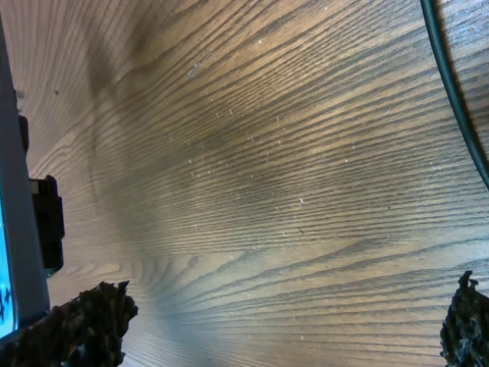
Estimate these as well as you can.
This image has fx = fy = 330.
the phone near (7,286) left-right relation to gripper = left
